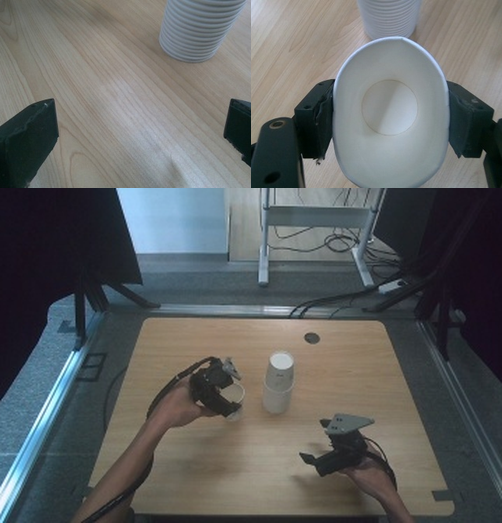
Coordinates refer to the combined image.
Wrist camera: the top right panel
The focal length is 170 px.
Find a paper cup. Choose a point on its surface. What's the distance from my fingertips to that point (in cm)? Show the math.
Where the fingertips would meet: pixel (391, 103), depth ≈ 11.2 cm
Paper cup: pixel (390, 117), depth ≈ 12.2 cm
Ahead = object depth - fingertip depth = 12.2 - 11.2 = 1.0 cm
Right of the fingertips ≈ 0.0 cm
Down from the fingertips ≈ 1.1 cm
Distance = √(ahead² + right² + down²) = √(1.0² + 0.0² + 1.1²) = 1.5 cm
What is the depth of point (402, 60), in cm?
10.2
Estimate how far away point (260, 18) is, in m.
0.262
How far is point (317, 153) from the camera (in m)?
0.076
